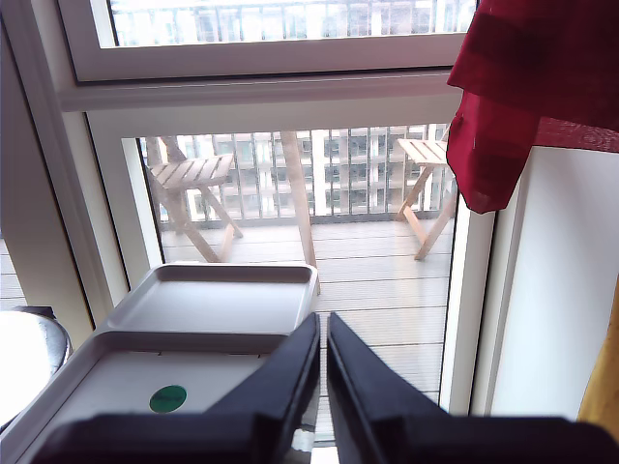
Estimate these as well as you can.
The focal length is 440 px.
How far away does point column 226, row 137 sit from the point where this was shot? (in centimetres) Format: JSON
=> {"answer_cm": 73.9}
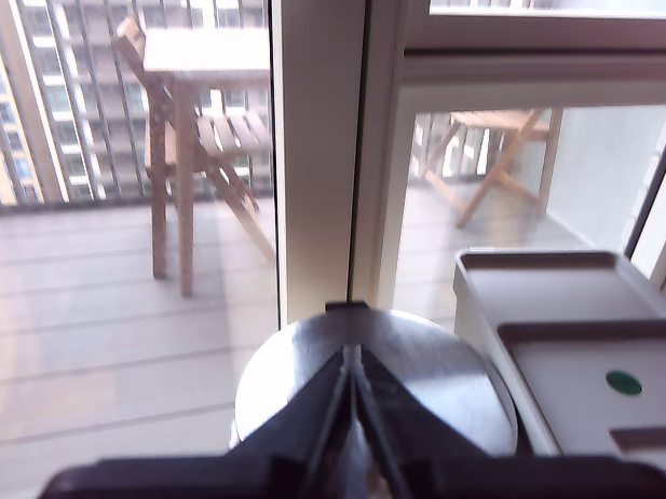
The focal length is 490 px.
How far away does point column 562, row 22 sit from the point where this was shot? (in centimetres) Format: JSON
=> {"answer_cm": 66.5}
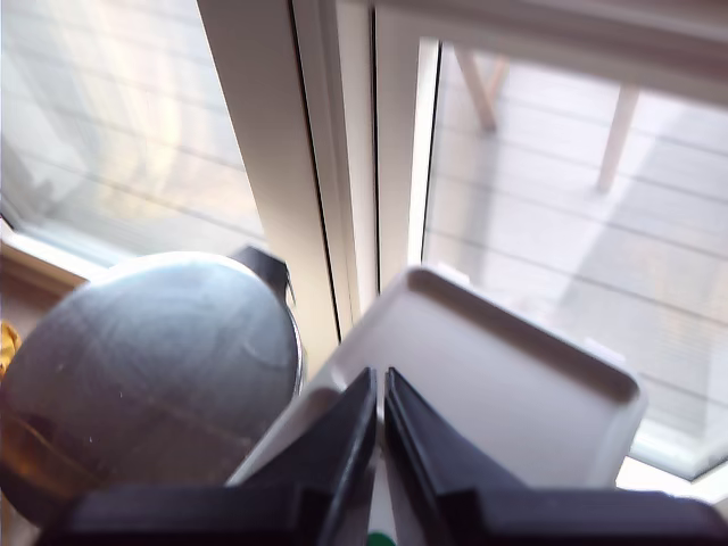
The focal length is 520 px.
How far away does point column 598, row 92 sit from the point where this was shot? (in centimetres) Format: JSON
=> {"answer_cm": 47.1}
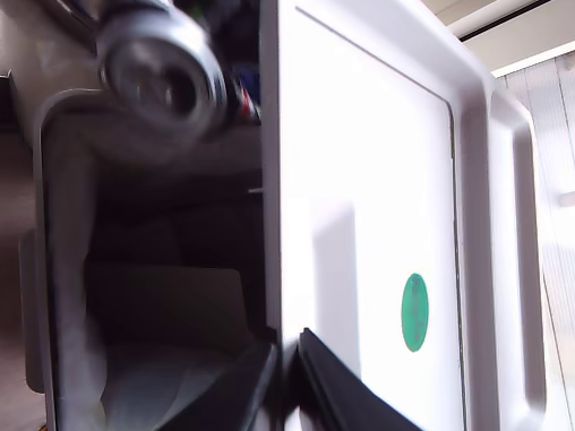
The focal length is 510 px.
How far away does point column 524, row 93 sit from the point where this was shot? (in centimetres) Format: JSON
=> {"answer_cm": 59.0}
